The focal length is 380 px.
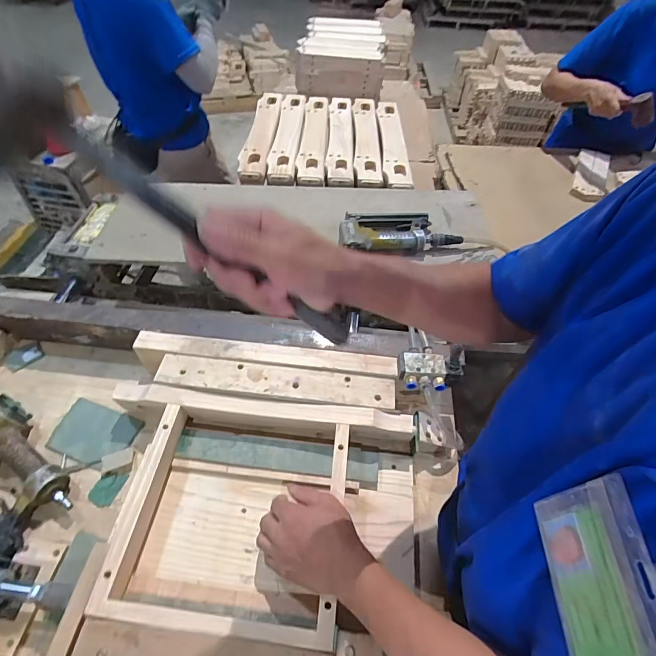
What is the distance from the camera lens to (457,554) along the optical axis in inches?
16.24

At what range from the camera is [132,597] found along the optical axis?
1.601 feet

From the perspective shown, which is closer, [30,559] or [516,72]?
[30,559]

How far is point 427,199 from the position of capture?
0.878 meters

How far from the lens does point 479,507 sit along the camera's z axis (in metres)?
0.375

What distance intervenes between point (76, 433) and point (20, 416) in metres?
0.090

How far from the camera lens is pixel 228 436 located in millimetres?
626

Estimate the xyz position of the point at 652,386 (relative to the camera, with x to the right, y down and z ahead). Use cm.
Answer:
(18.0, 3.2, 21.2)

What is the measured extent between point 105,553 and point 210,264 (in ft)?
1.375

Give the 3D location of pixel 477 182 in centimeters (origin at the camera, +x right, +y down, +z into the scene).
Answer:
(45.6, -44.4, 116.4)

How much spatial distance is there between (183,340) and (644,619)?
2.148 feet

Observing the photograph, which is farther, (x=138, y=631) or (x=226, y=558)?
(x=226, y=558)

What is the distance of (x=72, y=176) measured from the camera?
6.035ft

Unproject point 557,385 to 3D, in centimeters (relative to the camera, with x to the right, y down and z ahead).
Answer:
(17.1, 4.3, 28.3)

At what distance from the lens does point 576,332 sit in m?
0.270

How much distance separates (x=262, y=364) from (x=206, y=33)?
122.3 centimetres

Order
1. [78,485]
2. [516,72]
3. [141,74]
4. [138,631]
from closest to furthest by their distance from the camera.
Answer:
1. [138,631]
2. [78,485]
3. [141,74]
4. [516,72]

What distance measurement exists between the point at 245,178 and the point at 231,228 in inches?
28.87

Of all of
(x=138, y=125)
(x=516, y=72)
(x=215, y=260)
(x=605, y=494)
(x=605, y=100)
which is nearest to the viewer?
(x=605, y=494)

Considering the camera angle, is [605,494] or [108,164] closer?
[605,494]

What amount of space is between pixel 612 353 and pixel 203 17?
1.590 meters

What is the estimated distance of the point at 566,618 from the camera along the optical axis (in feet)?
0.788

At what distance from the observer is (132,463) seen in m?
0.619
